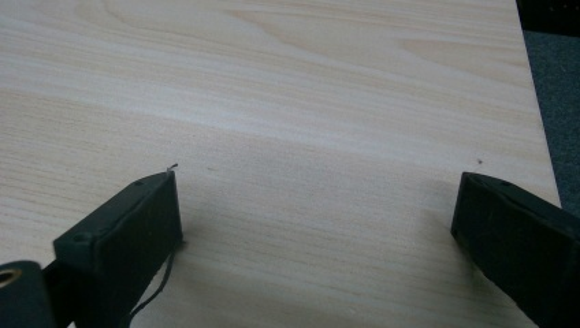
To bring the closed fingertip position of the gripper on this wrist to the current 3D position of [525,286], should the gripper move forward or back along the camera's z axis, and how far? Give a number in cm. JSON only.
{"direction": "back", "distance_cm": 4.5}

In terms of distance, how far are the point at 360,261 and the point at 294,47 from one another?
0.110 metres

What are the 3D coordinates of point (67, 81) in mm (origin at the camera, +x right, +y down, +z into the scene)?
(-107, -41, 143)

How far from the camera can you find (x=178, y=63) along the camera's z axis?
0.488 ft

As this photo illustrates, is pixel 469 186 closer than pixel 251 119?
Yes

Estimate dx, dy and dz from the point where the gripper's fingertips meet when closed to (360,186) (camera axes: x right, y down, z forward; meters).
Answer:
(0.019, 0.000, 0.006)

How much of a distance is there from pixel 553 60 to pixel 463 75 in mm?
1378

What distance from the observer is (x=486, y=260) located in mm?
80

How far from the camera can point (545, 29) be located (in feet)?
3.932

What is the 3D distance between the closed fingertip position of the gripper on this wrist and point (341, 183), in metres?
0.013

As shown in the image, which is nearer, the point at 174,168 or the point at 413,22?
the point at 174,168

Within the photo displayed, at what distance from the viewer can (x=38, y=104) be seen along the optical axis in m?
0.137

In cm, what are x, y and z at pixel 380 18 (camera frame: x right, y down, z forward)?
(5.2, -8.2, 16.6)

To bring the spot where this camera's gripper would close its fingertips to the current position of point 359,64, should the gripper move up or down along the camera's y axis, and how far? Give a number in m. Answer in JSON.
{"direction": "up", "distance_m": 0.059}

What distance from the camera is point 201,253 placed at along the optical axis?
0.106 m

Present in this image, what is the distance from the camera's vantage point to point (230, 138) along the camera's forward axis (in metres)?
0.128

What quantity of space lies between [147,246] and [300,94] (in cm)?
9.4

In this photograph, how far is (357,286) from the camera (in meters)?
0.101

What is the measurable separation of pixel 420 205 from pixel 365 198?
21 mm

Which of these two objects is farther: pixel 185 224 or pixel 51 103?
pixel 51 103

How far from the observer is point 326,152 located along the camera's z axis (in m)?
0.125

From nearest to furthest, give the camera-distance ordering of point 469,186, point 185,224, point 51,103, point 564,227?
point 564,227 < point 469,186 < point 185,224 < point 51,103

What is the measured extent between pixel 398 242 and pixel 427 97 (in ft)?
0.237

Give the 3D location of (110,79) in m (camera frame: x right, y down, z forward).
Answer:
(-0.087, -0.041, 0.144)

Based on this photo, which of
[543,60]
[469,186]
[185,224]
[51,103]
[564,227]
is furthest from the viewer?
[543,60]

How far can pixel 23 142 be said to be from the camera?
12.7 centimetres
